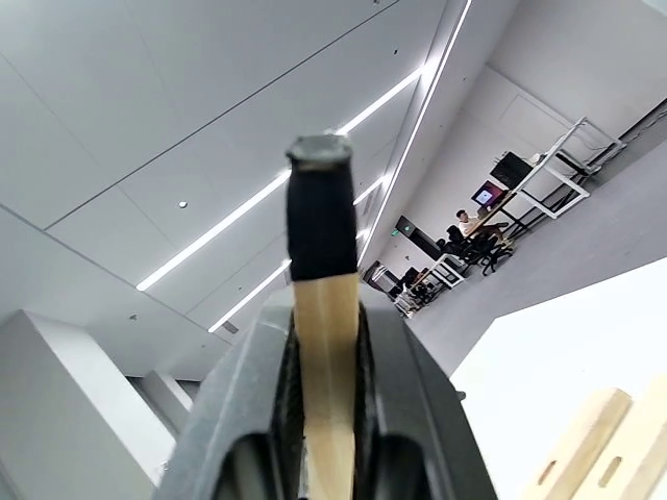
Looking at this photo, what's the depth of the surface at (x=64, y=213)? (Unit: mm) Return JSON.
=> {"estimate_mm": 1928}
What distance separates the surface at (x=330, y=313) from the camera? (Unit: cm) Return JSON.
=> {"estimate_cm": 6.8}
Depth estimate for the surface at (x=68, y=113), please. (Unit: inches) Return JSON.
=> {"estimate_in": 62.8}
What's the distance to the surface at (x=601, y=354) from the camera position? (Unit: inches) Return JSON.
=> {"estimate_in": 15.6}
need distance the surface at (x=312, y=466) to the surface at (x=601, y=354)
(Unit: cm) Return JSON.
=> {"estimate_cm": 46.9}
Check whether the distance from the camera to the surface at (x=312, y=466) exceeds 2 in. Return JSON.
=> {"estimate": true}
